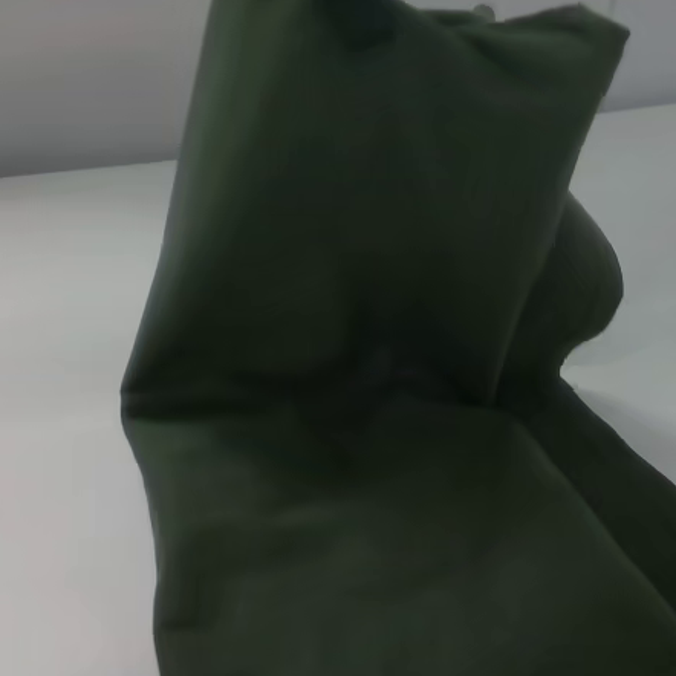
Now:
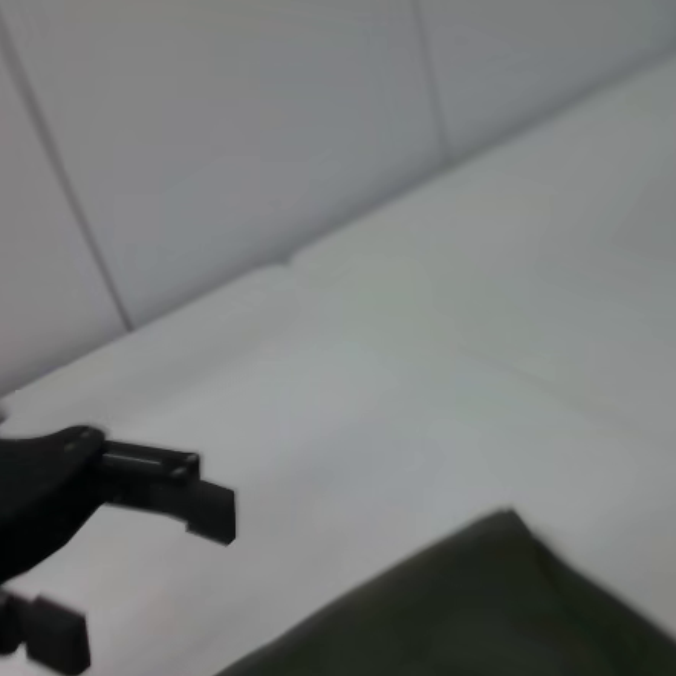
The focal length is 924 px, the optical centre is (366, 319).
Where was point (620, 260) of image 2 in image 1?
out of view
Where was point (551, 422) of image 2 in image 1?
[647, 340]
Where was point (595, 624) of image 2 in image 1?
[651, 501]
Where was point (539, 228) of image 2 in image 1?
[673, 188]
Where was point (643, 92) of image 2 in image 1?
out of view
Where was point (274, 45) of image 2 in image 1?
out of view
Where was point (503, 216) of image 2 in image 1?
[640, 168]
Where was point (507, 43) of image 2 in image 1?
out of view
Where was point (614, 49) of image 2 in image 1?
out of view
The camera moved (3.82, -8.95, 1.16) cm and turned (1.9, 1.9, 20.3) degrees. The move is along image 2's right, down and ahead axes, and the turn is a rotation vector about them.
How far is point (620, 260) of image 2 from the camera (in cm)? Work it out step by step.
Same point in image 1: out of view, so can't triangulate
Estimated depth ≈ 72.6 cm
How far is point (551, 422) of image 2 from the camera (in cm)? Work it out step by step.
Same point in image 1: (647, 340)
Lens distortion: small
With the camera's turn undone = (647, 340) rotated by (-1.9, -1.9, -20.3) degrees = (610, 277)
Shift in y = 277 - 422 = -145 px
Pixels from centre = 277 - 319 = -42 px
Depth = (focal length * move down - pixels from centre * move ahead) / shift = (924 * (-8.95) - (-42) * 1.16) / (-145) = (-8269.8 - (-48.72)) / (-145) = -8221.08 / (-145) = 56.7 cm
